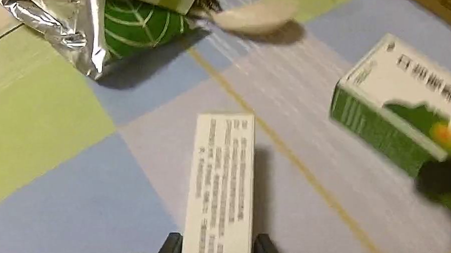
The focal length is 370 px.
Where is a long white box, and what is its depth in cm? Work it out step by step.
Position in the image: (222, 202)
Opposite edges: (184, 226), (252, 229)
Apparent size = sqrt((252 - 184)^2 + (229 - 226)^2) = 68 px
Real size: about 2.5 cm
Depth = focal length * real size / apparent size = 370 * 2.5 / 68 = 13.6 cm
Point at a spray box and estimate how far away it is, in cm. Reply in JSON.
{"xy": [425, 113], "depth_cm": 16.7}
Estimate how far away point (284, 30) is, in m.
0.25
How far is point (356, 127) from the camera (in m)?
0.19
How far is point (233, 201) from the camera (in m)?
0.14
